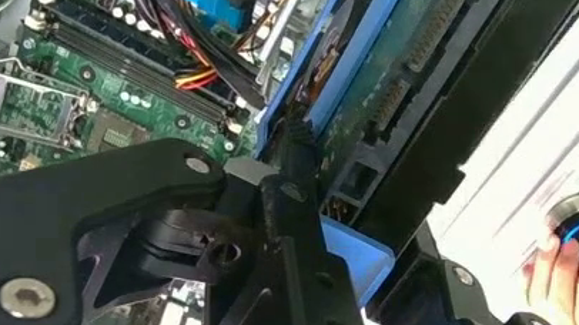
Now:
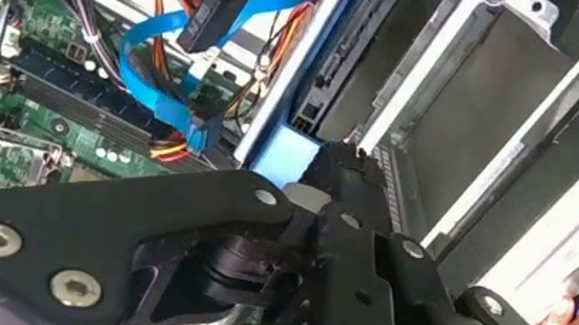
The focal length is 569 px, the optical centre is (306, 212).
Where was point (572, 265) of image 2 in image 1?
[552, 201]
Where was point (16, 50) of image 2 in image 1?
out of view
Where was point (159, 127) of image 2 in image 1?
[179, 69]
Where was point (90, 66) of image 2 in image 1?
[118, 13]
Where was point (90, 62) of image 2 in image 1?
[118, 9]
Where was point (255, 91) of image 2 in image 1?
[269, 24]
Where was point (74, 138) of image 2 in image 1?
[100, 85]
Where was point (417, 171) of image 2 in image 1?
hidden
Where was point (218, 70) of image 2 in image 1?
hidden
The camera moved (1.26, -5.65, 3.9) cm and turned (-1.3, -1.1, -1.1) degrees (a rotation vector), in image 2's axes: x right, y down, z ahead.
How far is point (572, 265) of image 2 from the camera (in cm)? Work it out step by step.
Match in image 1: (552, 201)
Lens distortion: small
Corrected for the turn = (552, 201) rotated by (1.3, 1.1, 1.1) degrees = (566, 193)
Parallax in y = 193 − 265 = -72 px
Pixels from centre = 193 − 212 = -19 px
Depth = (focal length × move down − pixels from centre × move ahead) ÷ parallax = (569 × (-5.65) − (-19) × 3.9) ÷ (-72) = (-3214.85 − (-74.1)) ÷ (-72) = -3140.75 ÷ (-72) = 43.6 cm
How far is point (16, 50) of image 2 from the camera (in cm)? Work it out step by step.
Match in image 1: out of view, so can't triangulate
Estimated depth ≈ 32.3 cm
